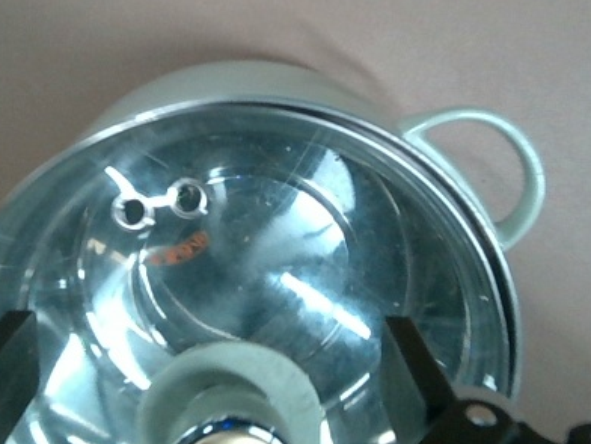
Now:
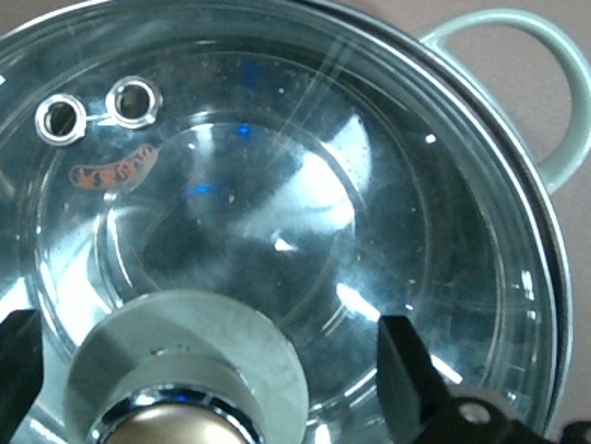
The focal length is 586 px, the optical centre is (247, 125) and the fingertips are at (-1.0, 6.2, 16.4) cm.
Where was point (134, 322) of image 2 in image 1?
[195, 367]
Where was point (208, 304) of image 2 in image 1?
[247, 351]
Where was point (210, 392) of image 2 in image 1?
[252, 420]
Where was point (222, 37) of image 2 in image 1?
[243, 125]
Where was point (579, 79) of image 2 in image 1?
[531, 165]
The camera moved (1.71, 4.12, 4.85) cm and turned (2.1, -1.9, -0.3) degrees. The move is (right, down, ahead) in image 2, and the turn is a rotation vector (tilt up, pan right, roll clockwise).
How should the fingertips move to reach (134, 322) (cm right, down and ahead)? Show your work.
Match in image 1: (195, 367)
Lens distortion: small
Corrected for the turn = (195, 367) rotated by (-2.1, 1.9, 0.3) degrees = (213, 392)
Shift in x = 213 - 134 = 79 px
Pixels from centre = 213 - 247 = -34 px
Depth = (focal length × move right - pixels from centre × move ahead) / shift = (586 × 1.71 - (-34) × 4.85) / 79 = (1002.06 - (-164.9)) / 79 = 1166.96 / 79 = 14.8 cm
Right of the camera = (x - centre x) × depth / focal length = (134 - 247) × 14.8 / 586 = -2.9 cm
Down from the camera = (y - centre y) × depth / focal length = (322 - 125) × 14.8 / 586 = 5.0 cm
From the fingertips = (right, down, depth) - fingertips = (-2.9, 5.0, 14.8) - (-1.0, 6.2, 16.4) = (-1.9, -1.2, -1.6) cm
If I closed now, would that point be between the fingertips? maybe
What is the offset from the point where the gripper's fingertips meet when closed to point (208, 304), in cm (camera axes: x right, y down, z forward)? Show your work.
Match in image 1: (247, 351)
Lens distortion: small
Corrected for the turn = (247, 351) rotated by (-2.1, 1.9, 0.3) degrees = (265, 376)
Shift in y = 376 - 304 = 72 px
Pixels from centre = 376 - 125 = 251 px
Depth = (focal length × move down - pixels from centre × move ahead) / shift = (586 × 4.12 - 251 × 4.85) / 72 = (2414.32 - 1217.35) / 72 = 1196.97 / 72 = 16.6 cm
Right of the camera = (x - centre x) × depth / focal length = (208 - 247) × 16.6 / 586 = -1.1 cm
Down from the camera = (y - centre y) × depth / focal length = (304 - 125) × 16.6 / 586 = 5.1 cm
From the fingertips = (right, down, depth) - fingertips = (-1.1, 5.1, 16.6) - (-1.0, 6.2, 16.4) = (-0.1, -1.1, 0.2) cm
If I closed now, would that point be between the fingertips? maybe
